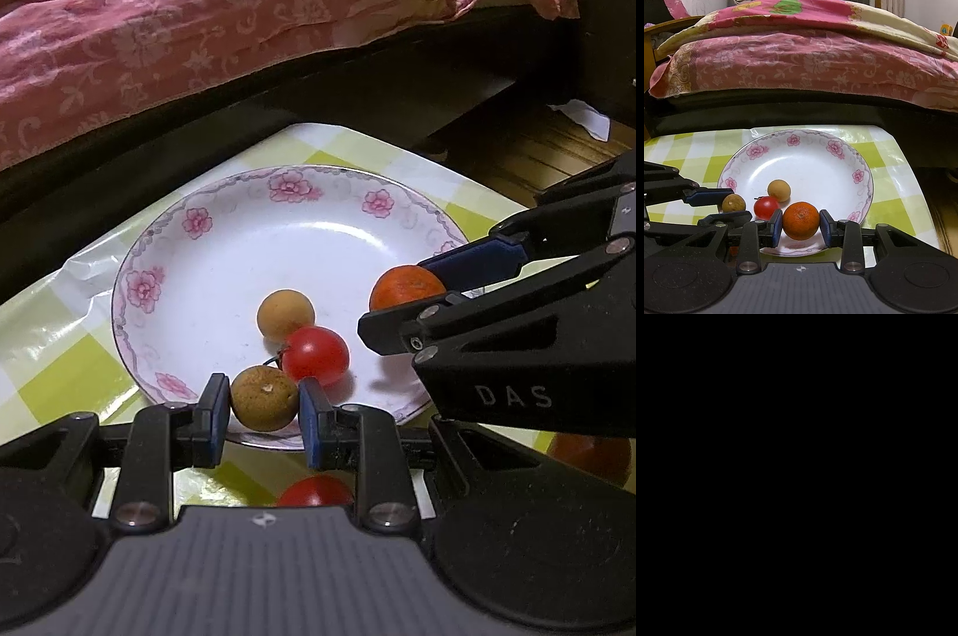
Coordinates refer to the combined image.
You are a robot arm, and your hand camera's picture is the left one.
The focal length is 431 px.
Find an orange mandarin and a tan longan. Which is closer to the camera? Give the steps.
Orange mandarin: pixel (405, 287), depth: about 16.0 cm
Tan longan: pixel (285, 315), depth: about 19.3 cm
Comparison: 16.0 < 19.3
Closer: orange mandarin
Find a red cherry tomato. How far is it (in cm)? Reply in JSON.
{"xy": [315, 355], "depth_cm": 17.3}
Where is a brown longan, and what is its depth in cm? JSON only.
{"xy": [264, 398], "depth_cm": 13.7}
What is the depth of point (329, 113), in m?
0.38
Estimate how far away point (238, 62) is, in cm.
30.3
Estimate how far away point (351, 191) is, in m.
0.25
